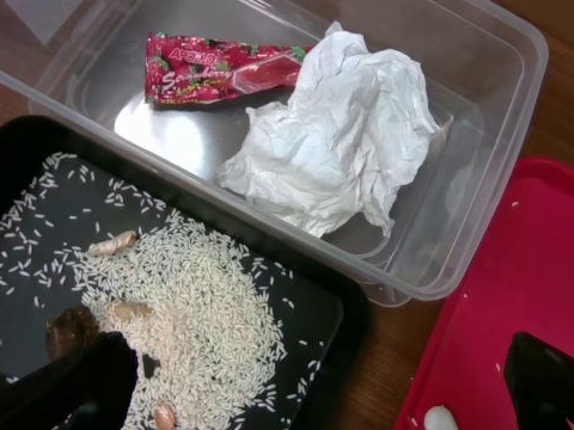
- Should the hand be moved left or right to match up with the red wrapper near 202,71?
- Left.
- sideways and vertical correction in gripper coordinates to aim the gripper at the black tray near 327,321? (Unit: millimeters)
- In the tool frame, pointing the fingers straight at the black tray near 327,321 calls for a shift of 5 millimeters to the right and 124 millimeters down.
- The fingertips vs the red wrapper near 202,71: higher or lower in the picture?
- In the picture, the fingertips appear lower than the red wrapper near 202,71.
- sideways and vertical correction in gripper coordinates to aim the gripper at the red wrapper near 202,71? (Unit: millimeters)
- Shift 92 millimeters to the left and 41 millimeters up.
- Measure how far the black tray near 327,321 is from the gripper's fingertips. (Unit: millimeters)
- Estimated at 196 millimeters.
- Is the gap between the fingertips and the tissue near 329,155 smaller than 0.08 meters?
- nope
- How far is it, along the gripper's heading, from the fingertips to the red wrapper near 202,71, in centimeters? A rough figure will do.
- 25 centimeters.
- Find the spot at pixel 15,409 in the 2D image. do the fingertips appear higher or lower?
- In the 2D image, the fingertips appear higher than the spot at pixel 15,409.
